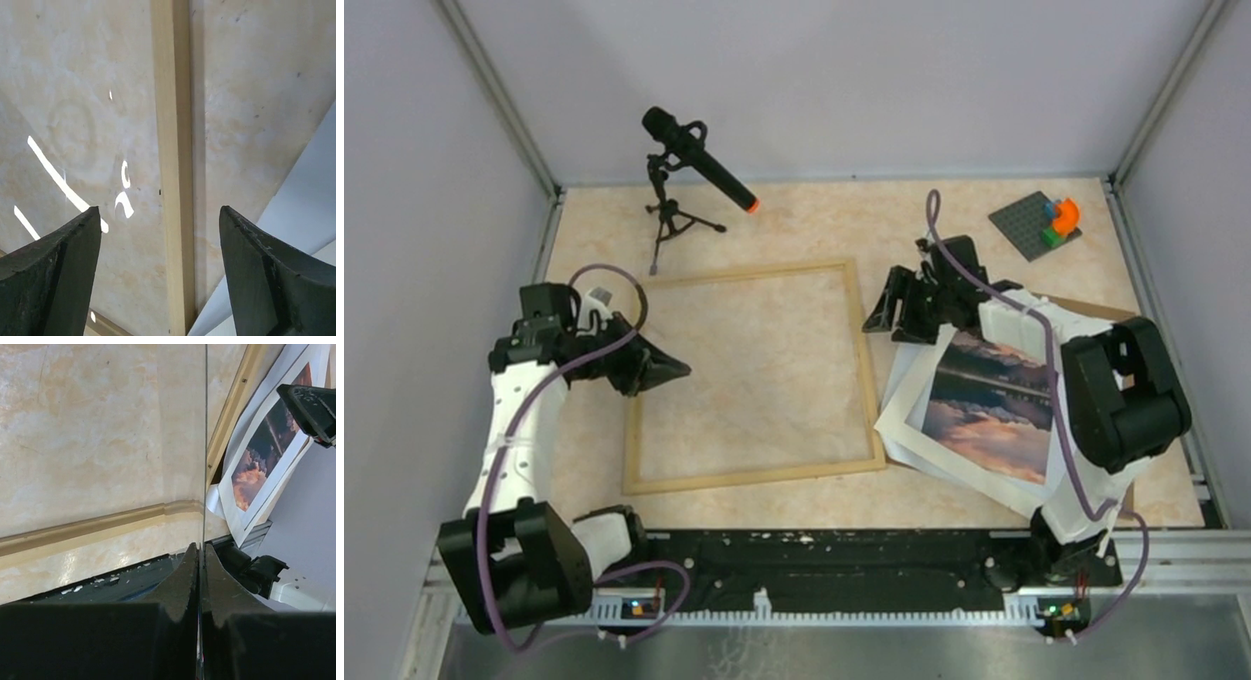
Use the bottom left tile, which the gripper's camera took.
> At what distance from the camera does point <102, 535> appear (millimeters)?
Approx. 342 mm.
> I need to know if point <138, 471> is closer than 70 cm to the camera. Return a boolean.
True
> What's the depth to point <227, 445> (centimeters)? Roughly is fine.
Approx. 45 cm.
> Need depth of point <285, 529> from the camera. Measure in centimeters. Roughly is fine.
Approx. 93 cm.
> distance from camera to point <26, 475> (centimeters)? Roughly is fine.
Approx. 25 cm.
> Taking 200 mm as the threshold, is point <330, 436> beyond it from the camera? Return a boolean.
True
